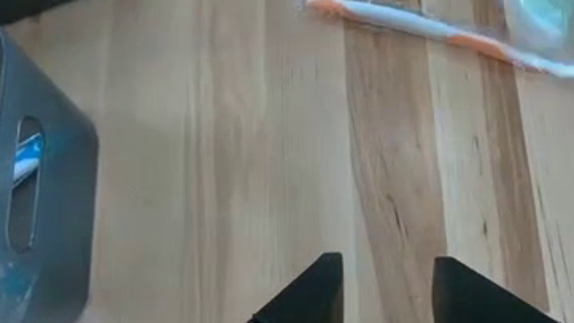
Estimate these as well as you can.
(1) How much distance separates the camera from point [182, 96], in cm? Number only.
Solution: 29.6
(2) Distance from point [358, 202] to point [182, 96], in cm? Number only.
Solution: 11.6
(3) What's the distance from my viewpoint to point [350, 188], in cm? Number only.
Solution: 25.9
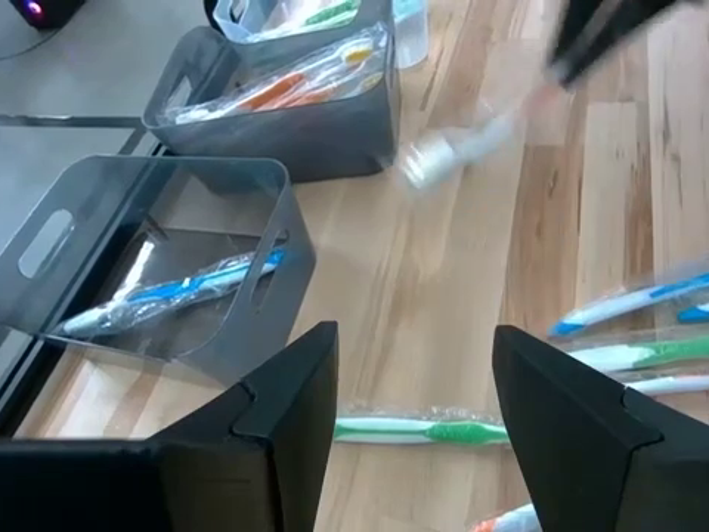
(4) How much distance separates the camera from point [68, 56], in cm? Number only.
Solution: 280.3
(5) Distance from point [653, 288] to point [14, 144], in cm? Number only.
Solution: 288.2
(6) What's the distance from my viewpoint to point [653, 288], in cm? Number only.
Solution: 27.5
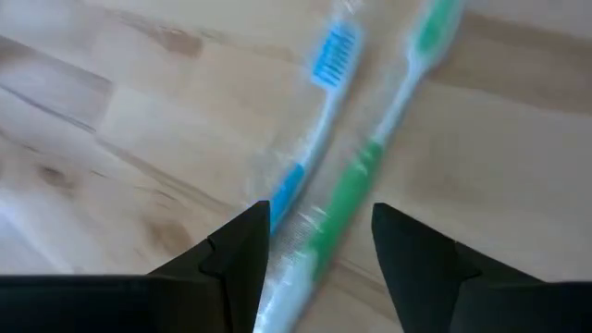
(7) How much distance separates the camera from point [52, 104], in cm? Number only.
Solution: 24.9
(8) Distance from point [377, 181] to point [512, 138], in cm? Number only.
Solution: 5.3
(9) What's the distance from my viewpoint to point [80, 250], in cm? Number only.
Solution: 20.2
